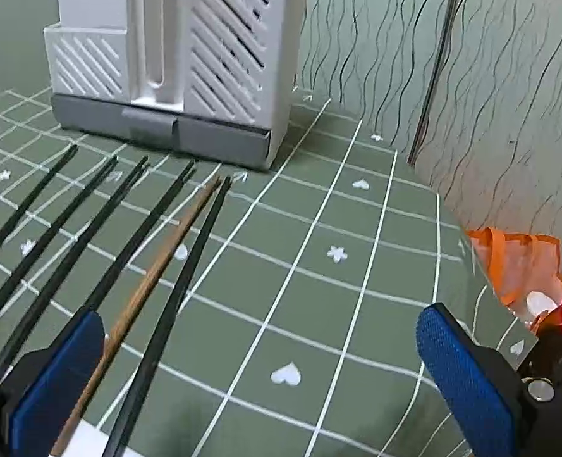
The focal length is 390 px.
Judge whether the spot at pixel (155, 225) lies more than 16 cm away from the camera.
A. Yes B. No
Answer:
A. Yes
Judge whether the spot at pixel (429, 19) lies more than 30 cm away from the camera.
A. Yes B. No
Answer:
A. Yes
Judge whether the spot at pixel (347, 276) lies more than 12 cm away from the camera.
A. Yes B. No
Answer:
A. Yes
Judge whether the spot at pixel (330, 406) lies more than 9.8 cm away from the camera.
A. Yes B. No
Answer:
A. Yes
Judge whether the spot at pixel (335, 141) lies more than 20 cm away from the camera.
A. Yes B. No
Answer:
A. Yes
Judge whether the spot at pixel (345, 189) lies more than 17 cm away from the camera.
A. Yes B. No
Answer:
A. Yes
